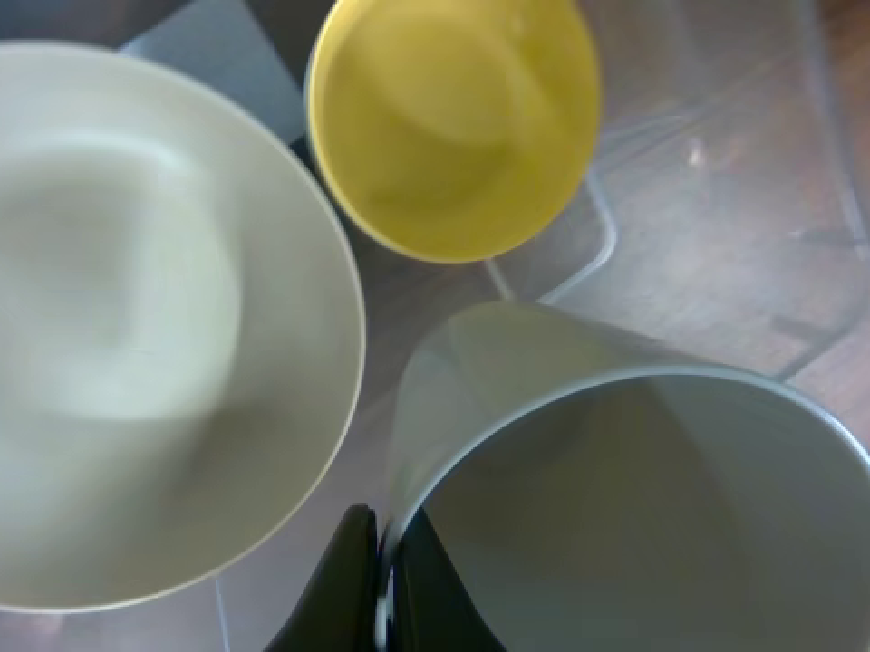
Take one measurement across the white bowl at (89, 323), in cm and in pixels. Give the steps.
Actual span ~ 20.1 cm
Opposite edges: (87, 47), (87, 607)
Apparent span = 607 - 47 = 560 px
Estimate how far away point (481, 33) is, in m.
0.263
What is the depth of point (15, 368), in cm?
24.4
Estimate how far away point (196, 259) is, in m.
0.257
